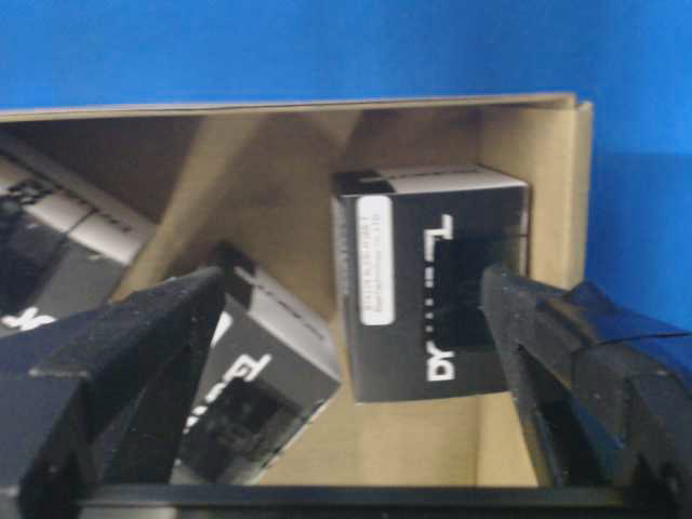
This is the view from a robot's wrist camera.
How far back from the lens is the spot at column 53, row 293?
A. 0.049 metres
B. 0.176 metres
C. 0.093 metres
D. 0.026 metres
B.
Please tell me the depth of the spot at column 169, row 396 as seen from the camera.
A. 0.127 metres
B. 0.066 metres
A.
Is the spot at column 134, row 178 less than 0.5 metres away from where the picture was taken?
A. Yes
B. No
A.
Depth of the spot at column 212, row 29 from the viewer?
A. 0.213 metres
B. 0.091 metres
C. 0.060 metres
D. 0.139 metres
A.
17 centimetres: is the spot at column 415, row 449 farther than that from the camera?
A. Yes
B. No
A.
